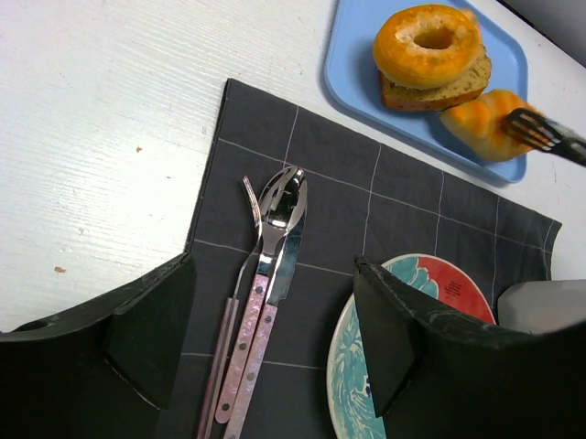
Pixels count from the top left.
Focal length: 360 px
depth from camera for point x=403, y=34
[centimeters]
about 33.7 cm
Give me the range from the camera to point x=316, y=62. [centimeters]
about 36.1 cm
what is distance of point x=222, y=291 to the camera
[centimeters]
about 28.7 cm
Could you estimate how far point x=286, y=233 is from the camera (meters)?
about 0.306 m
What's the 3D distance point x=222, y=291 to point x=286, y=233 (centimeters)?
about 7.1 cm
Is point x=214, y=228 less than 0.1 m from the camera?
no
